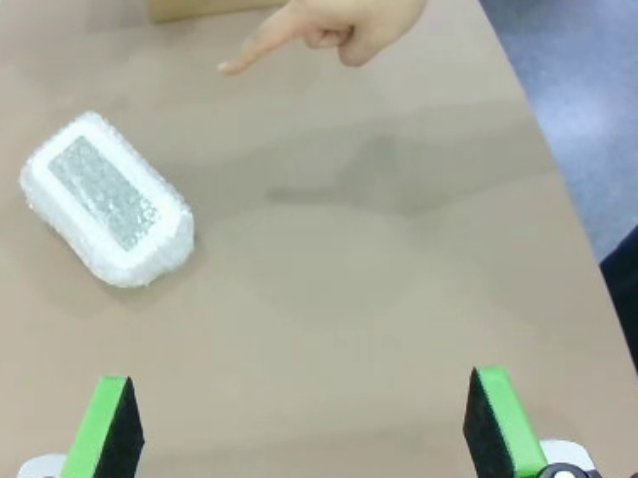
1. Identify the one closer to the camera: the spot at pixel column 596, row 339 or the table seen at column 429, row 131.
the spot at pixel column 596, row 339
2. For this image, is the camera closer to the spot at pixel column 300, row 109 or not, when compared with the spot at pixel column 206, row 267? Yes or no?
no
3. Depth reading at the spot at pixel column 36, row 46?
66 cm
4. depth of the spot at pixel column 366, row 94
60 cm
5. Work out how far the table seen at column 429, row 131 is from the spot at pixel column 36, row 46.
46 cm
